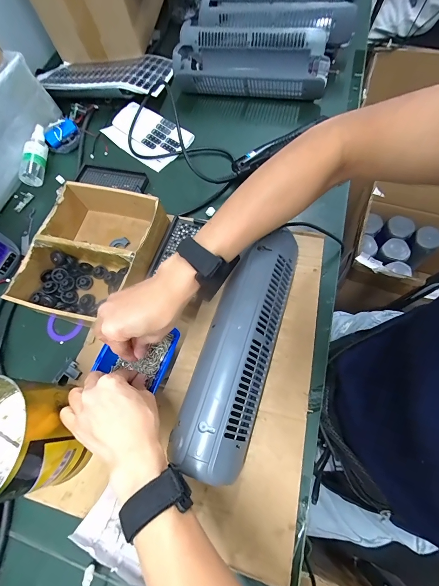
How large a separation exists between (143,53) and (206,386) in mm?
802

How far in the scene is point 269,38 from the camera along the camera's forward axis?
557 mm

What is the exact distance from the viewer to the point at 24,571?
31.8cm

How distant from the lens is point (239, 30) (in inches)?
22.47

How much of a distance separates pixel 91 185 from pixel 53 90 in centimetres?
35.3

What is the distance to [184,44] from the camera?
1.922 feet

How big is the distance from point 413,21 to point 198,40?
119.2 centimetres

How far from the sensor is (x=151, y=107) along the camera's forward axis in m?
0.59

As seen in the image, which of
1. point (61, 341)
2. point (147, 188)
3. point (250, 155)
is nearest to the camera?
point (61, 341)

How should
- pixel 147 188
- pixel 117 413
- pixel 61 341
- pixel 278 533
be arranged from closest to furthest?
pixel 117 413
pixel 278 533
pixel 61 341
pixel 147 188

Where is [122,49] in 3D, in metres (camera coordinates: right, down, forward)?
(-0.233, -0.582, 0.668)

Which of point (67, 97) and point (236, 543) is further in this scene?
point (67, 97)

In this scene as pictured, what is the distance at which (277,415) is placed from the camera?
34.5 centimetres

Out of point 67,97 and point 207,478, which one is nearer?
point 207,478

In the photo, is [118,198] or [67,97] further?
[67,97]

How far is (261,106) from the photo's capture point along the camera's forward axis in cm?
57.8

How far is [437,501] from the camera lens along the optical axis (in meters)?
0.23

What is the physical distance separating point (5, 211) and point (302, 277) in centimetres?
57.9

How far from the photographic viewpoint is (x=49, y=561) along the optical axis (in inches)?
12.51

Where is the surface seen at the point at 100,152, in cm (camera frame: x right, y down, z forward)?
(-24.8, -29.1, 58.0)

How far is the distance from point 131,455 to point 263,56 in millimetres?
711

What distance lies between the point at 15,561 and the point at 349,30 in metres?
1.04

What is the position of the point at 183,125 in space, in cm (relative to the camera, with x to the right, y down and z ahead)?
(-8.0, -37.6, 62.4)
